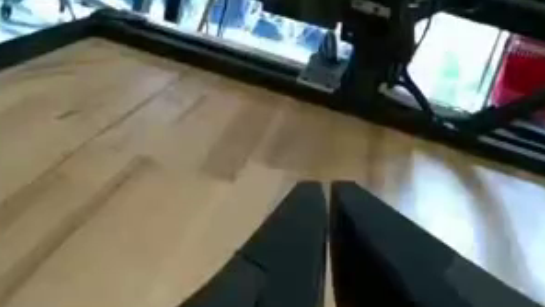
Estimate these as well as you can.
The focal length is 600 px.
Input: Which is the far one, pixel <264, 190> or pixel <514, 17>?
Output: That would be pixel <514, 17>.
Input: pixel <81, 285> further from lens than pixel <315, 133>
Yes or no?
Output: no
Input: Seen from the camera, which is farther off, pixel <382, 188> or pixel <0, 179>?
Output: I'd go with pixel <382, 188>.
